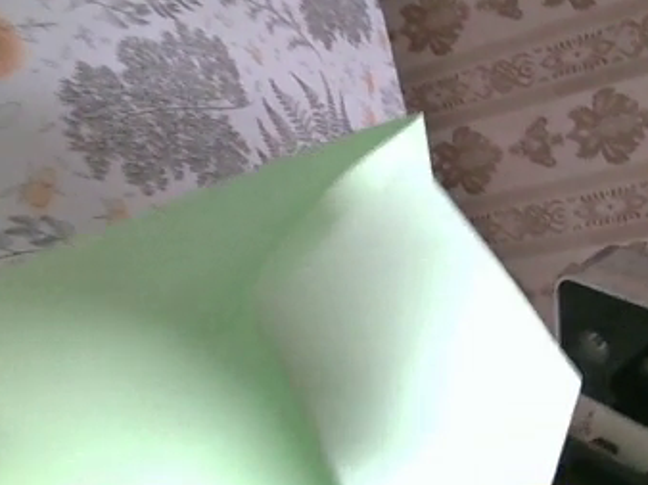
**distance from camera to the point at x=616, y=152? Answer in millimetres. No need to be exact. Answer in a sentence.**
I'd estimate 681 millimetres.

**At what distance from the camera does the point at x=449, y=146 appear? Answer in millimetres. No need to be exact. Tell me briefly.**
755 millimetres or so.

**Which object, the point at x=501, y=68 or the point at x=416, y=428, has more distance to the camera? Answer in a sentence.**
The point at x=501, y=68 lies farther out.

**So how far is the point at x=616, y=152 from the point at x=416, y=428? Answer in millimetres. No need to be exact. Tell me briefly.**
Somewhere around 607 millimetres.

